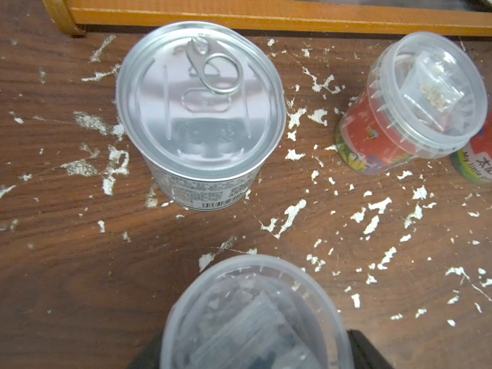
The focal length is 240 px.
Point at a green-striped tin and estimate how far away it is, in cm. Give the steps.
Pixel: (201, 110)
Opposite edges: (138, 150), (275, 68)
Apparent span = sqrt((275 - 138)^2 + (150 - 68)^2) = 160 px
Actual span ≈ 7.6 cm
Distance from the camera = focal length * actual span / apparent span = 240 * 7.6 / 160 = 11.4 cm
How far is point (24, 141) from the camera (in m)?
0.144
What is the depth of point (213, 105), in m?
0.111
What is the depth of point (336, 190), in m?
0.183
